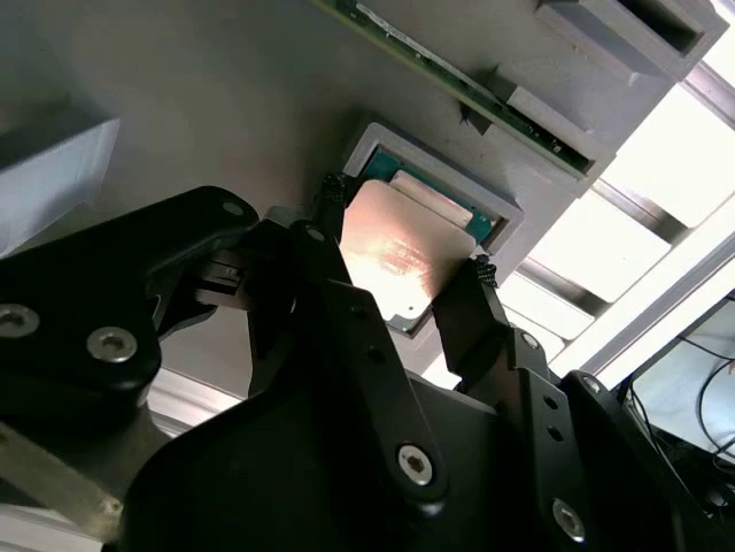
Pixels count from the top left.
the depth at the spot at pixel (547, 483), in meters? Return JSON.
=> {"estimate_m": 0.071}
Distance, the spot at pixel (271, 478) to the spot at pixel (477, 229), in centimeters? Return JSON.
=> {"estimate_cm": 10.8}
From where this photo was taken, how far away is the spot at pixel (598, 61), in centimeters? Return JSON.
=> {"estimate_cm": 13.1}
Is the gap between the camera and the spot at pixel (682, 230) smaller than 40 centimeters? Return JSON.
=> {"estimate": true}
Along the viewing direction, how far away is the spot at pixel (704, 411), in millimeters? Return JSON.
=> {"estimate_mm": 1242}
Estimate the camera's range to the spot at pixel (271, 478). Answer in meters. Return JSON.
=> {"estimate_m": 0.060}
